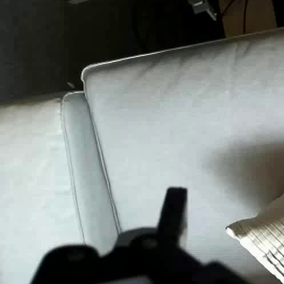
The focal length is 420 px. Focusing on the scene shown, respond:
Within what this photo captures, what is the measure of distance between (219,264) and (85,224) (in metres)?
0.785

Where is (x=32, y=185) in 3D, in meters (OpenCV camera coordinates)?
(-0.216, 0.088, 0.890)

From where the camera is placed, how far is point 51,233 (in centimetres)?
88.3

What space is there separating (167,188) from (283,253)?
0.983 feet

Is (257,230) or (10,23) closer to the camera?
(257,230)

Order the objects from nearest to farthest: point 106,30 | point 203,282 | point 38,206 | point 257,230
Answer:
point 203,282 → point 257,230 → point 38,206 → point 106,30

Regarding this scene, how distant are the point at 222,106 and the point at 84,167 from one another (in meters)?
0.307

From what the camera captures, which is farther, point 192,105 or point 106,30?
point 106,30

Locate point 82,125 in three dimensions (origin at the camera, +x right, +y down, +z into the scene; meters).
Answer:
(-0.119, -0.034, 0.906)

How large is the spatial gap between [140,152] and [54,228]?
232 mm

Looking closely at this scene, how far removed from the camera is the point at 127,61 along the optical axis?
36.08 inches

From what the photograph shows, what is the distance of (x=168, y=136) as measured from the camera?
0.879 m

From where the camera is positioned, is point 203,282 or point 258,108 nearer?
point 203,282

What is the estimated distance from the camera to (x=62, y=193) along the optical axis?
868 millimetres

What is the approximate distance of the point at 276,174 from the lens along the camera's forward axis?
812mm

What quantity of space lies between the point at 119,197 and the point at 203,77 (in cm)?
31.4

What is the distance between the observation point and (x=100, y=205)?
901 mm

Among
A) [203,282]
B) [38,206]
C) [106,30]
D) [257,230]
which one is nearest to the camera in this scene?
[203,282]

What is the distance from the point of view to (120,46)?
4.659 feet

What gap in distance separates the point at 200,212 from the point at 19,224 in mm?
371

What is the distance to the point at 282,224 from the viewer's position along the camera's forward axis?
68.3 cm

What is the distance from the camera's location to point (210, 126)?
847 millimetres

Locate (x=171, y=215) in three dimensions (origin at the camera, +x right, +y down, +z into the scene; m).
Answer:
(0.010, 0.023, 0.133)
